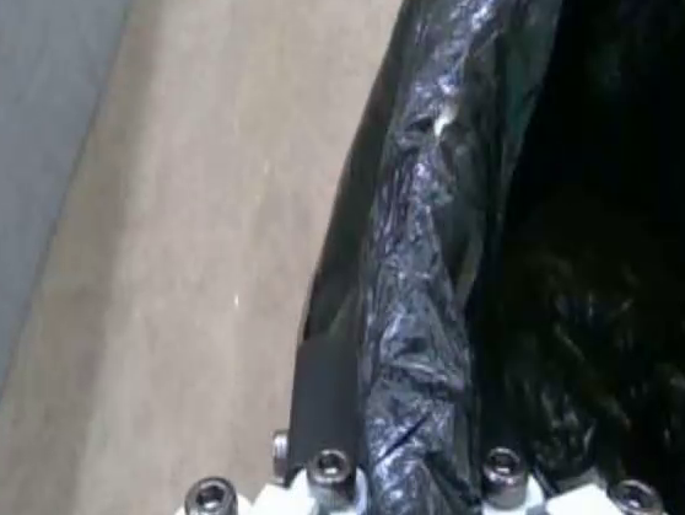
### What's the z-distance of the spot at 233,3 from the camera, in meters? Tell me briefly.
The camera is 0.681 m from the spot at 233,3.

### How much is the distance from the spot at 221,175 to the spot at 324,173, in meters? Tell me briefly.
About 0.104 m apart.

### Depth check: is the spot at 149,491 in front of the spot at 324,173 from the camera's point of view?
Yes.

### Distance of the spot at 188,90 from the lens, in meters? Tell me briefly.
Roughly 0.641 m from the viewpoint.

